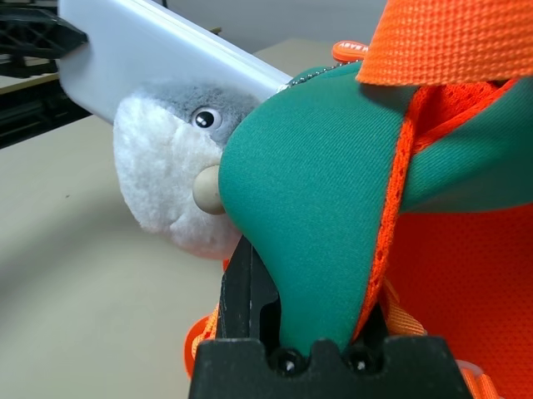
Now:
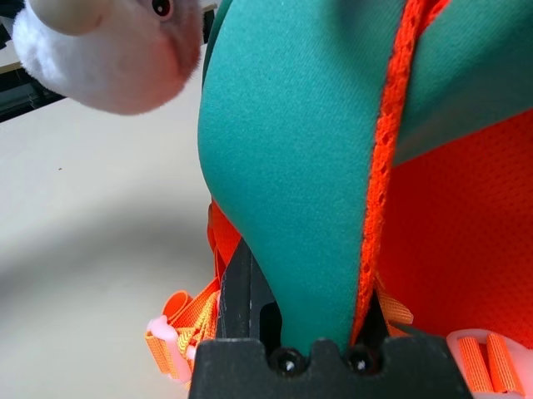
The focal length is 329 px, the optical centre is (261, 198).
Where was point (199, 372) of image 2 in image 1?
on the gripper
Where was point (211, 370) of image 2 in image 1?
on the gripper
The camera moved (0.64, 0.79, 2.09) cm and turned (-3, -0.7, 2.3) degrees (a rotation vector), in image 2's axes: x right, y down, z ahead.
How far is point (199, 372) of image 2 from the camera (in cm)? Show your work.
Same point in image 1: it moves with the camera, so can't triangulate
Depth ~ 5.7 cm
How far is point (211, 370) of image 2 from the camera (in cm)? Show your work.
Same point in image 1: it moves with the camera, so can't triangulate
Depth ~ 5.7 cm
